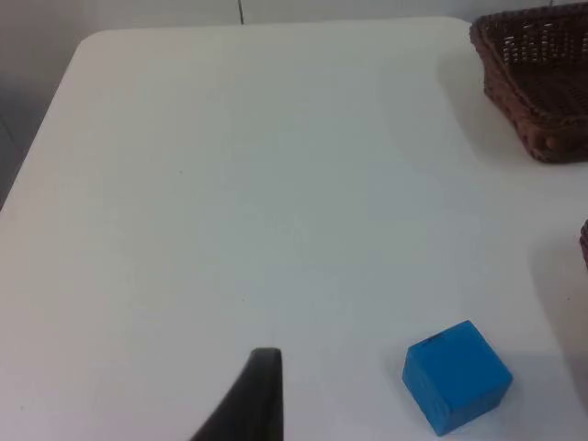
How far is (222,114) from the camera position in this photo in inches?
24.99

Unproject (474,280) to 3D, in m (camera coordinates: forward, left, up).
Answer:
(0.473, -0.147, -0.042)

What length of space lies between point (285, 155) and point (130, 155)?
6.47 inches

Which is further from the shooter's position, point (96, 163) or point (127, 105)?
point (127, 105)

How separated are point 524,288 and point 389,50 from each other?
1.205 ft

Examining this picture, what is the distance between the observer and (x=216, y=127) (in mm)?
621

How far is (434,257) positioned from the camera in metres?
0.491

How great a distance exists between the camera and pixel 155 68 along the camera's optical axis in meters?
0.700

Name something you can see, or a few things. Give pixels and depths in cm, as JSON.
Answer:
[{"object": "blue cube", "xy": [457, 376], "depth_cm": 37.1}]

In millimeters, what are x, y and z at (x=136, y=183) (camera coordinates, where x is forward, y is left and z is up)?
(569, 163, 48)

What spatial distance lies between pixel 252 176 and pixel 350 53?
23.9cm

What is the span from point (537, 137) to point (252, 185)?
27.0cm

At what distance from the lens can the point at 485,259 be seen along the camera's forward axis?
0.486 meters

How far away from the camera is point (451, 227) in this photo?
20.15 inches

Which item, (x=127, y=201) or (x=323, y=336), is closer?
(x=323, y=336)

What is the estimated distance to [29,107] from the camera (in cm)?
85.7

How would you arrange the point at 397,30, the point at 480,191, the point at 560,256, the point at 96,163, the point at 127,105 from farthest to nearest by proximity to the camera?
the point at 397,30 → the point at 127,105 → the point at 96,163 → the point at 480,191 → the point at 560,256

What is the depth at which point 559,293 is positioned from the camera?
18.14 inches
